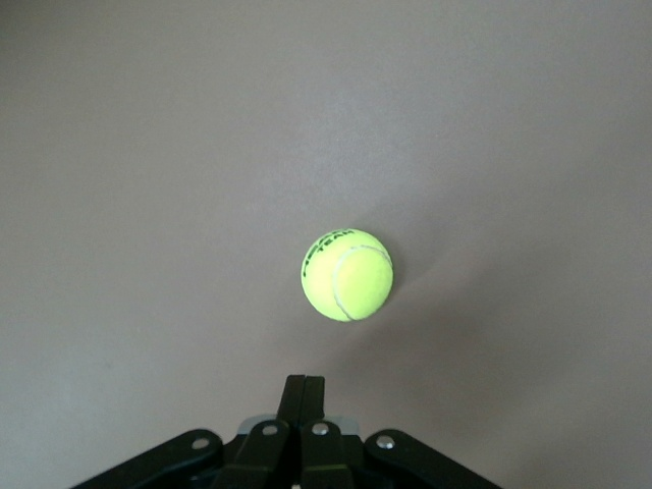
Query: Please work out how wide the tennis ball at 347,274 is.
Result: 6.3 centimeters
